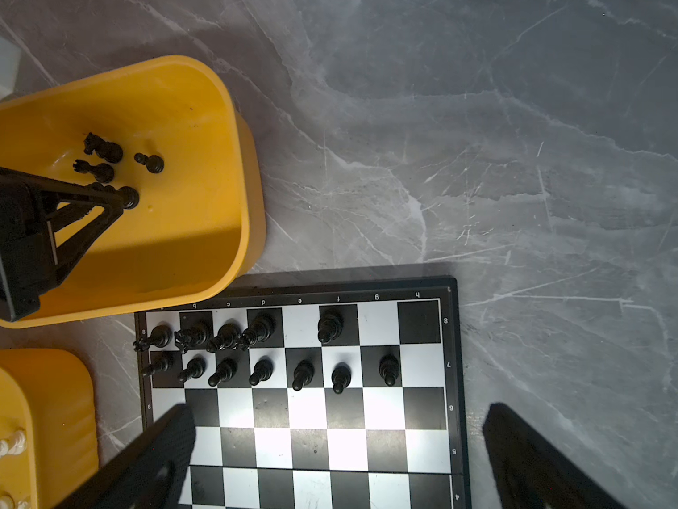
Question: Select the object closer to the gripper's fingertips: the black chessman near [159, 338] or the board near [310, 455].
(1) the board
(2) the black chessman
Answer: (1) the board

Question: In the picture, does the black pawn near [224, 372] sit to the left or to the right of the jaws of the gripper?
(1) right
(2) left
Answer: (2) left

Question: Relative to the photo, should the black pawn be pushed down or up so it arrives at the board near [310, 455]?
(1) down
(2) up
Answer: (1) down

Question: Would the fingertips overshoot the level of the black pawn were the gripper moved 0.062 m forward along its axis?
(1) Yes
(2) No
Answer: (2) No

